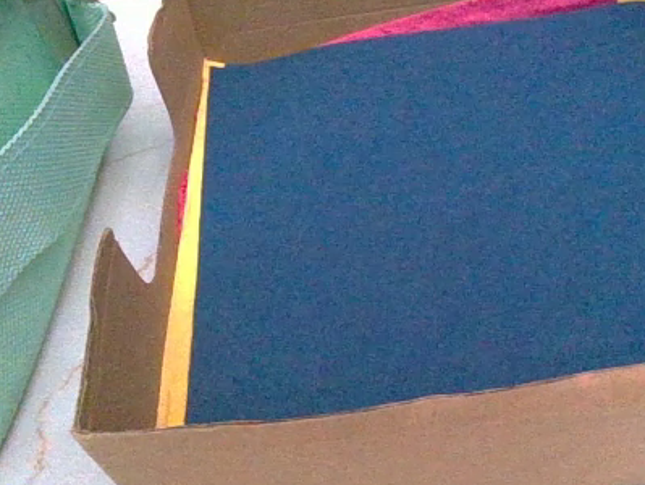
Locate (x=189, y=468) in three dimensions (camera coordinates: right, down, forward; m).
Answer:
(-0.025, 0.043, 0.121)

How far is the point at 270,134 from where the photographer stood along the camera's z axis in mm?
244

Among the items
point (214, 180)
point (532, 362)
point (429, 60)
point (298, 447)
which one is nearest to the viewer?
point (298, 447)

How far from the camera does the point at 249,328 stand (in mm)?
183

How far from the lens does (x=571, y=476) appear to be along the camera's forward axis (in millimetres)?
135

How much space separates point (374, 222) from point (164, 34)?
10.5 centimetres

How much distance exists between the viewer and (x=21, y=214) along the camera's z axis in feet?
0.607

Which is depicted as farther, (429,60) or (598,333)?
(429,60)

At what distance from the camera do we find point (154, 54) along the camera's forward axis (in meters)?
0.228

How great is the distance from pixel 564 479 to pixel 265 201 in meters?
0.129

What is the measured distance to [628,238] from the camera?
184mm

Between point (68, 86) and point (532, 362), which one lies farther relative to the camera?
point (68, 86)

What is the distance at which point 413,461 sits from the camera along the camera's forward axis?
4.85 inches

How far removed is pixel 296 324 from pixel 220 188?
67mm

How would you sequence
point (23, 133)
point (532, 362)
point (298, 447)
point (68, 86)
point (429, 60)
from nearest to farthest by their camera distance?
point (298, 447)
point (532, 362)
point (23, 133)
point (68, 86)
point (429, 60)

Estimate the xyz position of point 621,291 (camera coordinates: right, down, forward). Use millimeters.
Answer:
(84, 14, 172)

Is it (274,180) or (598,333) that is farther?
(274,180)

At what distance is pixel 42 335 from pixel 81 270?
32mm

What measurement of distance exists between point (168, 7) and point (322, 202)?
9.7 centimetres

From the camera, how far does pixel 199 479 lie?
124mm

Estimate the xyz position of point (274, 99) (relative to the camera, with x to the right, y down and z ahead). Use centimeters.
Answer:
(-1.9, -5.6, 25.9)

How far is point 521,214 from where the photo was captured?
198 mm

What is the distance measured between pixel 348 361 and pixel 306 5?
0.538 feet
